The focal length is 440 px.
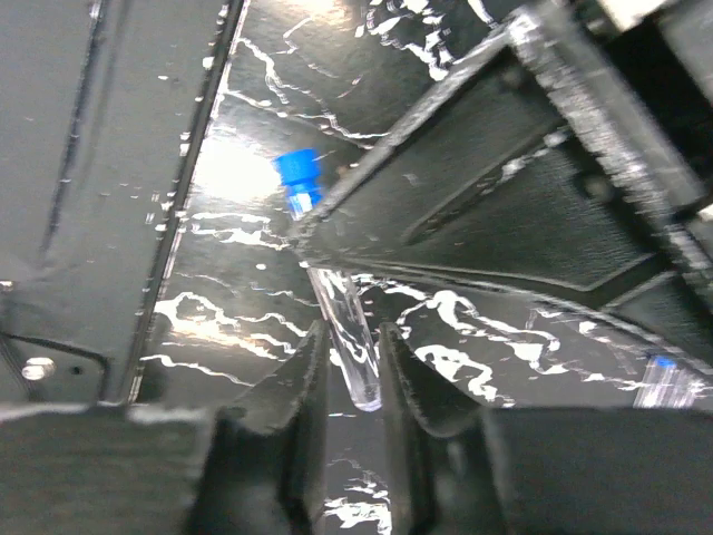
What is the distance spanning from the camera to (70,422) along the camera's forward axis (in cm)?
3.3

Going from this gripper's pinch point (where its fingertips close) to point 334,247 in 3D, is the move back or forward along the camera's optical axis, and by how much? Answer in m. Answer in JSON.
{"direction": "back", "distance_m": 0.024}

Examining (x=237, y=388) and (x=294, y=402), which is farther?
(x=237, y=388)

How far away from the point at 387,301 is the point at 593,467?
265mm

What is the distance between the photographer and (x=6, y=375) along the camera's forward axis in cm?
26.5

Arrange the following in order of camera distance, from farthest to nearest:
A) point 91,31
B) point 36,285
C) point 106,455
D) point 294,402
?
point 36,285
point 91,31
point 294,402
point 106,455

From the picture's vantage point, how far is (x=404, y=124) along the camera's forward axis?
0.099m

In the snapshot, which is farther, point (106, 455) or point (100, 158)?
point (100, 158)

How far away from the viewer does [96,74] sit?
9.38 inches

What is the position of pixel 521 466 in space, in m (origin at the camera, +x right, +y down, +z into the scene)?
(0.012, 0.014, 0.031)

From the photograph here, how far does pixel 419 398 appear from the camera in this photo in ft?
0.265

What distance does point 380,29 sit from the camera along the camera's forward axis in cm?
25.3

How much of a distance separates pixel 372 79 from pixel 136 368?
0.237 meters

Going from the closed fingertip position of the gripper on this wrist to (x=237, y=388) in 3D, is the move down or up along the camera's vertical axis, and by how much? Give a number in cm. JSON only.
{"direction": "down", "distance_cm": 6.0}

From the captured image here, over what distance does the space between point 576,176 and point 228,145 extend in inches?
8.40

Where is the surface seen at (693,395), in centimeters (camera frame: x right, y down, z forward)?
(26.8, 9.9, 34.7)

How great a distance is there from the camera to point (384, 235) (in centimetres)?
11.8

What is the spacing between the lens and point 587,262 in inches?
3.97

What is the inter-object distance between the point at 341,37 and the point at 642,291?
0.730ft

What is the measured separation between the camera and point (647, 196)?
0.267ft

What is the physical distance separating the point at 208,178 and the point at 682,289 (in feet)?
0.790

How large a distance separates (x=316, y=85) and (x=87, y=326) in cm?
20.6

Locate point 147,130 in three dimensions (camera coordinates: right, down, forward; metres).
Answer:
(-0.123, -0.081, 0.249)

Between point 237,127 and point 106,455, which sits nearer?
point 106,455

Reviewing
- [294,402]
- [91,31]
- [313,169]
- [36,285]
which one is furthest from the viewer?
[36,285]

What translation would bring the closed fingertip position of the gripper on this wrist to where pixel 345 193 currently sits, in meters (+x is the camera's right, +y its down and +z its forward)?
(-0.002, -0.040, -0.033)

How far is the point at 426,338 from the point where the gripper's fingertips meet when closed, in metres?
0.166
